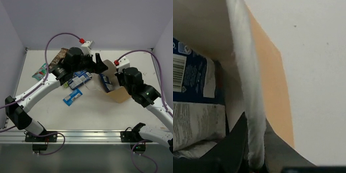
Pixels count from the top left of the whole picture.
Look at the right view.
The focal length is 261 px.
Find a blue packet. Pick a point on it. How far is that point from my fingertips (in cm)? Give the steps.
Where the fingertips would meet: at (253, 111), depth ≈ 14.9 cm
Blue packet: at (181, 92), depth ≈ 28.9 cm
Forward = object depth - fingertip depth = 28.9 - 14.9 = 14.0 cm
Right of the fingertips ≈ -8.1 cm
Down from the fingertips ≈ -0.4 cm
Distance = √(forward² + right² + down²) = √(14.0² + (-8.1)² + (-0.4)²) = 16.2 cm
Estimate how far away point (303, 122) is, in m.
0.47
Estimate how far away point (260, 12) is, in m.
0.50
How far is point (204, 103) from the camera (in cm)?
32.1
